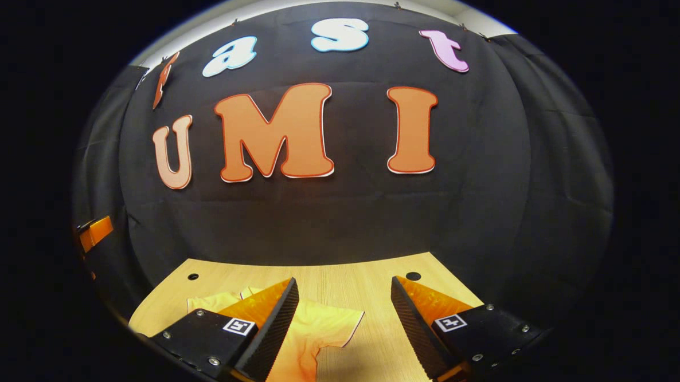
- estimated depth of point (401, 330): 27.2 centimeters.
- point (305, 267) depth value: 60.8 centimeters.
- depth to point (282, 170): 50.5 centimeters.
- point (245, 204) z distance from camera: 53.4 centimeters.
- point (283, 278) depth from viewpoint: 53.8 centimeters.
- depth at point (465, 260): 57.6 centimeters.
